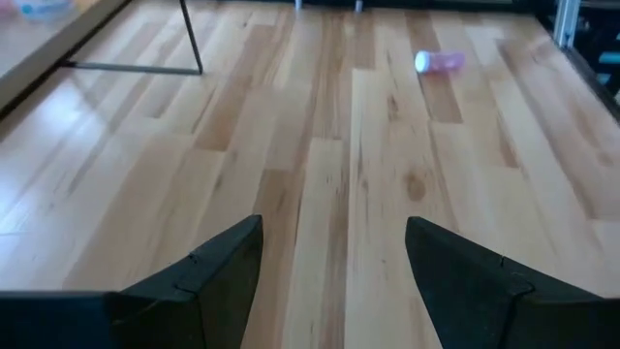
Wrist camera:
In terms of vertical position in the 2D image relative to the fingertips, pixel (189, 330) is further down.
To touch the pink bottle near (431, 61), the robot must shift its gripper 0.148 meters to the right, 0.058 meters up and 0.348 meters forward.
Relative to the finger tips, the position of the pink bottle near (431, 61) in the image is higher.
